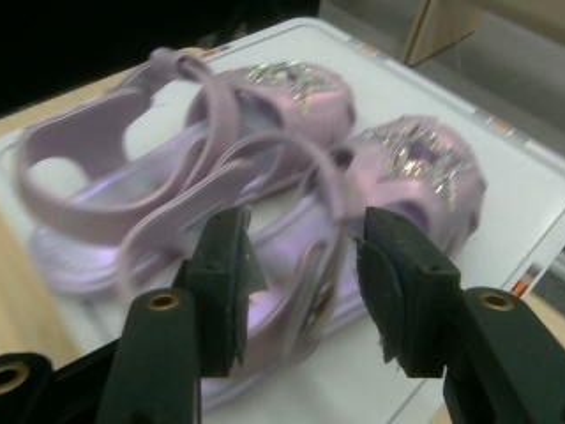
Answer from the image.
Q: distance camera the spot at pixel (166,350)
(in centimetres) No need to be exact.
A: 6
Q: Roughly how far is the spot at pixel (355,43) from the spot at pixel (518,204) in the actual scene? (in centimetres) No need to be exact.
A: 16
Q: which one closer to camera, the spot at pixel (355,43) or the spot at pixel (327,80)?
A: spot at pixel (327,80)
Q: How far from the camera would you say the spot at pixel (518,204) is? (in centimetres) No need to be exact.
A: 21
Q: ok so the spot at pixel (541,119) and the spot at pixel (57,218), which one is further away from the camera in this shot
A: spot at pixel (541,119)
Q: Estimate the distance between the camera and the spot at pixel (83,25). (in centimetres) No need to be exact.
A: 114
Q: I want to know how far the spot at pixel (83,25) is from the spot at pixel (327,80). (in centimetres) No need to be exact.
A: 124
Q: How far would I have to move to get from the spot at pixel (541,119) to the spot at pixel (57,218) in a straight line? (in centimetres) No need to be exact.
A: 174
